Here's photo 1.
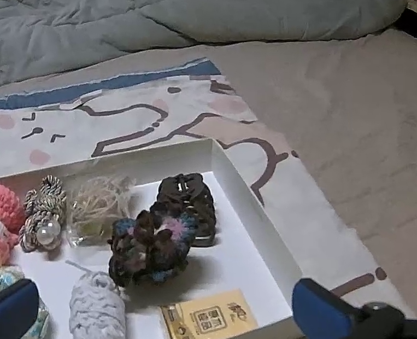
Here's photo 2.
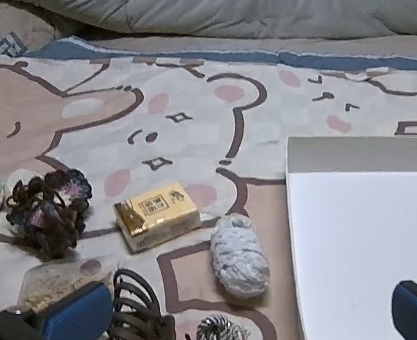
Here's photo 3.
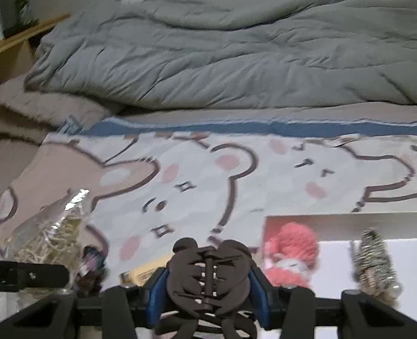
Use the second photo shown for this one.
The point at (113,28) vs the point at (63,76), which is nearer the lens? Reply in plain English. The nearer one is the point at (63,76).
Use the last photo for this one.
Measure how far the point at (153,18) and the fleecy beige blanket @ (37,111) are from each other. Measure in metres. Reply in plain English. approx 0.506 m
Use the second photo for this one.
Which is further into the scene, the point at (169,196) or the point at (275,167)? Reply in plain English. The point at (275,167) is farther.
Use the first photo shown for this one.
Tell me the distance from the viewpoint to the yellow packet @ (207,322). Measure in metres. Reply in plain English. I'd estimate 0.316 m.
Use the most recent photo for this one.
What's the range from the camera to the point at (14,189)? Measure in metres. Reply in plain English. 0.538 m or so.
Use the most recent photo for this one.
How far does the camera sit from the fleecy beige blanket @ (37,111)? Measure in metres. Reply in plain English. It's about 0.721 m away.
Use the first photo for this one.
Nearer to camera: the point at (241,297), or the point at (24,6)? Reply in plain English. The point at (241,297), I think.
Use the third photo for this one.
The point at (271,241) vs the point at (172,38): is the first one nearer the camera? Yes
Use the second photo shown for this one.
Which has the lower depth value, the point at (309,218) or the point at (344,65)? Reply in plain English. Looks like the point at (309,218).
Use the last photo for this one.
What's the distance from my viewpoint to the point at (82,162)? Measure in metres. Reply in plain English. I'd say 0.609 m.
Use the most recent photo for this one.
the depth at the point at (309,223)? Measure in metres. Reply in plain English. Somewhere near 0.356 m.
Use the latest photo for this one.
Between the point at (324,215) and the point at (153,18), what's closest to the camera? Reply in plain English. The point at (324,215).
